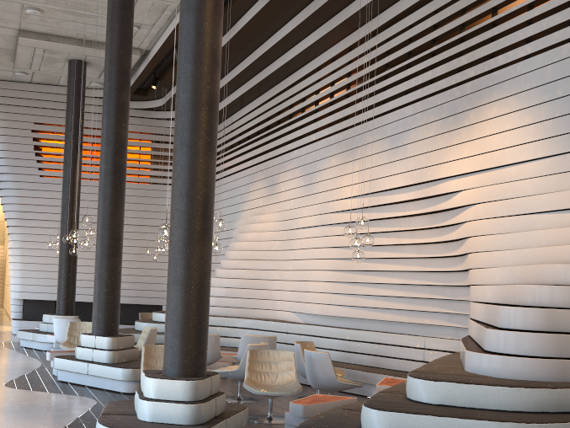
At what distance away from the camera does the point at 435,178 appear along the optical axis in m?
9.06

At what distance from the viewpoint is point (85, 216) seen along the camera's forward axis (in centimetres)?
1179

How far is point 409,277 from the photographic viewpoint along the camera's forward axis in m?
10.3

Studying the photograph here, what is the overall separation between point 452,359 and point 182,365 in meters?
2.49

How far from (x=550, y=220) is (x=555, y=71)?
144 cm

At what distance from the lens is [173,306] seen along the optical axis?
20.2 feet

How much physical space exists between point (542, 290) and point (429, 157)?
11.8 ft

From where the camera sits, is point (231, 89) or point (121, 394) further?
point (231, 89)

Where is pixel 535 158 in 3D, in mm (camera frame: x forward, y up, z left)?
(7494, 538, -2485)

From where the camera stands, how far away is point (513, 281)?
6909 millimetres

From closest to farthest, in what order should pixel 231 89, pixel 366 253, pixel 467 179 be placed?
pixel 467 179 < pixel 366 253 < pixel 231 89

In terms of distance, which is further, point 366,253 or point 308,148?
point 308,148

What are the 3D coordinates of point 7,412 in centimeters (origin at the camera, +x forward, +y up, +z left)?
(785, -215, 301)

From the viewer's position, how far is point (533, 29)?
769 cm

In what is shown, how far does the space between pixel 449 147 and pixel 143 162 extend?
12782 mm

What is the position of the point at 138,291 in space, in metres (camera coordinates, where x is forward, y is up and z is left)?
(18.44, -1.95, 3.67)

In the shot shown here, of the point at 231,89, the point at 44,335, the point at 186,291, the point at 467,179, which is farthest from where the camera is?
the point at 231,89

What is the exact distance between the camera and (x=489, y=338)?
570 centimetres

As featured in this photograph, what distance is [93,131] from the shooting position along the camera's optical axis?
18548mm

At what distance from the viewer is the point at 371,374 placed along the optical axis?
10236mm

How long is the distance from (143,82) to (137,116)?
1.54m

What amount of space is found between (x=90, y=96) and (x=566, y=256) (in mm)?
14348

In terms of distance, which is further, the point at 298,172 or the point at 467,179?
the point at 298,172
